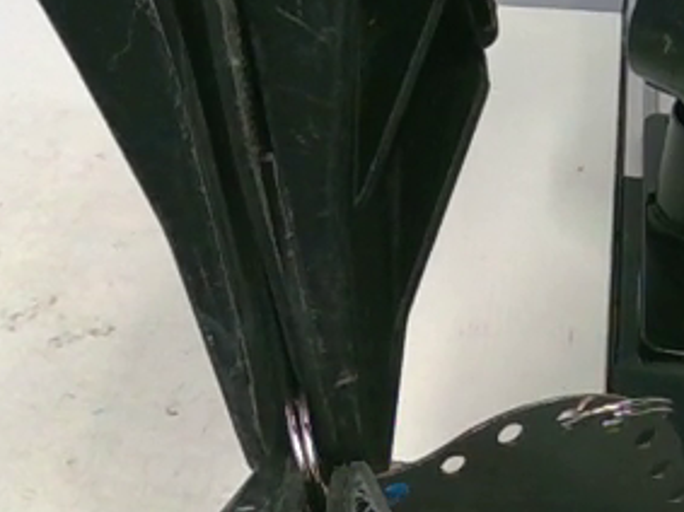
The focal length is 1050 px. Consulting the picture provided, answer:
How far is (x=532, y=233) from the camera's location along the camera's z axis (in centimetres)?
52.4

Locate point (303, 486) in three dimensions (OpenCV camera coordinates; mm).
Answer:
(-5, 29, 129)

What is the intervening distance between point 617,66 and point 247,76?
1.824 ft

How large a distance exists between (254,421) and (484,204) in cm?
40.9

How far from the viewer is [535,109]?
2.029 ft

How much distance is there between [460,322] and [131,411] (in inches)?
5.93

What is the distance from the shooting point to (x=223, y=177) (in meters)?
0.144

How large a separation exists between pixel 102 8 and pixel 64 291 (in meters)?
0.378

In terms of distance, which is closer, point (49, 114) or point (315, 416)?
point (315, 416)

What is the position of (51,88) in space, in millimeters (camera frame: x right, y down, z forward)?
(-179, -102, 661)

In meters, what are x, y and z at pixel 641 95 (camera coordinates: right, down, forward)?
(0.177, -0.094, 0.626)

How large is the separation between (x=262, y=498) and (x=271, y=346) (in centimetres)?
3.1

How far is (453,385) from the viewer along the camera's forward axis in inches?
17.37

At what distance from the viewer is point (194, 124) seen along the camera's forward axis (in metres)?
0.142

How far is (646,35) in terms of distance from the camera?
43.8cm

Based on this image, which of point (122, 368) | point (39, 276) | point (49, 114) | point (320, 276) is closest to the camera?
point (320, 276)

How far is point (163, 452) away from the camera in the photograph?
1.366 ft

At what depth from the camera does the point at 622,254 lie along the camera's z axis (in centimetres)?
50.5

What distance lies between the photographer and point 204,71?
0.471 feet

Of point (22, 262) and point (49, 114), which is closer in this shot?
point (22, 262)

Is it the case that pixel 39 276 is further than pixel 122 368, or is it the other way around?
pixel 39 276

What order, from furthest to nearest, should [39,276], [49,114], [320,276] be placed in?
[49,114] → [39,276] → [320,276]

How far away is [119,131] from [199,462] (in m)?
0.285
